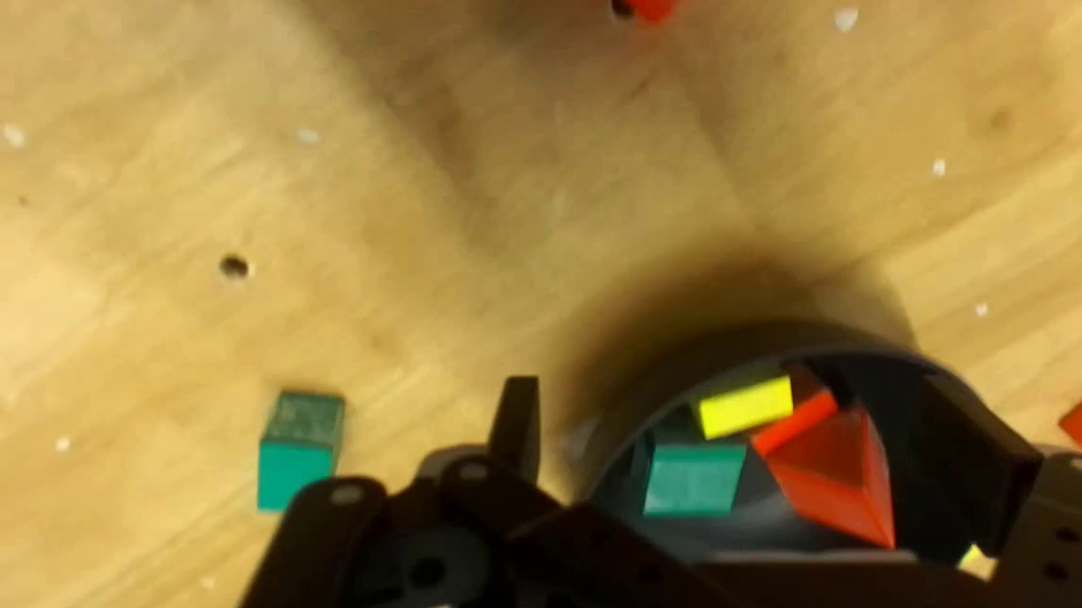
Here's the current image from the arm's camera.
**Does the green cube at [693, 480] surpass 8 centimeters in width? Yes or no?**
no

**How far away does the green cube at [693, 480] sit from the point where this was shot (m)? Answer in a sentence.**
Looking through the camera, the green cube at [693, 480] is about 0.287 meters away.

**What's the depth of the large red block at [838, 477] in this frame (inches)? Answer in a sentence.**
In camera coordinates, the large red block at [838, 477] has a depth of 10.6 inches.

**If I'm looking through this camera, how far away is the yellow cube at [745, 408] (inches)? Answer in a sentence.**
From where the picture was taken, the yellow cube at [745, 408] is about 10.6 inches away.

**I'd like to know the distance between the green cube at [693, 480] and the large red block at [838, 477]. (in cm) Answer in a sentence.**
The segment joining the green cube at [693, 480] and the large red block at [838, 477] has a length of 5.7 centimeters.

